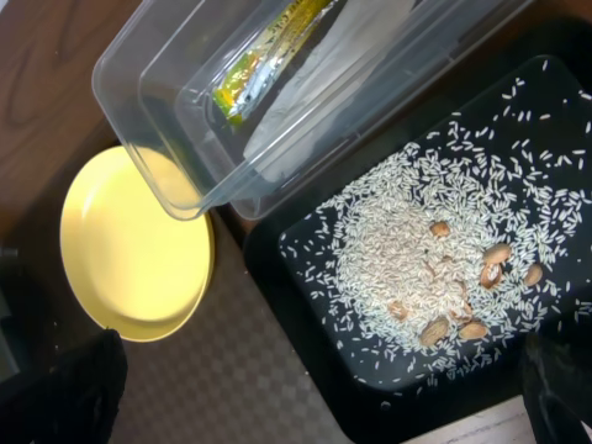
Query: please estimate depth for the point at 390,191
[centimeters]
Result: 29.9cm from the camera.
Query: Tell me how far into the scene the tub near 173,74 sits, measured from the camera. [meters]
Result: It's about 0.317m away.
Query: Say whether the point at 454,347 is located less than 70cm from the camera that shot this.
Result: Yes.
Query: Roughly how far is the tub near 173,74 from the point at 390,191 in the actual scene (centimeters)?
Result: Roughly 19.2cm.
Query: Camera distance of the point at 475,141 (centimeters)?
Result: I'd estimate 27.2cm.
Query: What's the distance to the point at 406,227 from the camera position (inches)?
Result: Close to 11.6in.
